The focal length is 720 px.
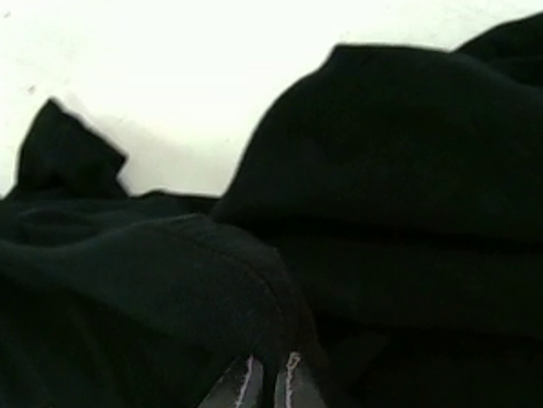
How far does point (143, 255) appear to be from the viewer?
17.7cm

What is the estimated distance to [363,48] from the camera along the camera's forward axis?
264 millimetres

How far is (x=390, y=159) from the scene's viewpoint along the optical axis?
0.26 metres

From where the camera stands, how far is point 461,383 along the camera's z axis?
0.926ft

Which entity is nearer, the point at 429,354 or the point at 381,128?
the point at 381,128

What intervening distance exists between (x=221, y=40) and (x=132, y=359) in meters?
0.17

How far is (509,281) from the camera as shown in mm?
251

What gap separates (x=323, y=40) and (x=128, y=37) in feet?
0.34

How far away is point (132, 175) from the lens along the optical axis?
36.4 cm

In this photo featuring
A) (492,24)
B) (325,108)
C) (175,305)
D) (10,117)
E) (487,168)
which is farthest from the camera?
(10,117)

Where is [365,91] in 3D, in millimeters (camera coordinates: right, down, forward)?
(34, -40, 260)

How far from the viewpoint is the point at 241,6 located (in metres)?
0.36

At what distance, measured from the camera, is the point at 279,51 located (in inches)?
13.71

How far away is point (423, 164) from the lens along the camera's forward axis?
0.25m

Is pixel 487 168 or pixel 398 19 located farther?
pixel 398 19

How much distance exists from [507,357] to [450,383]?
2.5 centimetres

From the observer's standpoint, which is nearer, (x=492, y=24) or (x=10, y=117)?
(x=492, y=24)

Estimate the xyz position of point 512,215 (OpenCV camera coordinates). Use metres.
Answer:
(0.083, 0.004, 0.243)

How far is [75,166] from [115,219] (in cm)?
5.9

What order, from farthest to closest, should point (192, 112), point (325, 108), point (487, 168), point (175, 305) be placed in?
point (192, 112) → point (325, 108) → point (487, 168) → point (175, 305)

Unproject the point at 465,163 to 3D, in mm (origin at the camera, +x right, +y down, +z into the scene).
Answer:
(67, -14, 247)

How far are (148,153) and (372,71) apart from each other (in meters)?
0.14

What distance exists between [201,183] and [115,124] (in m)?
0.06
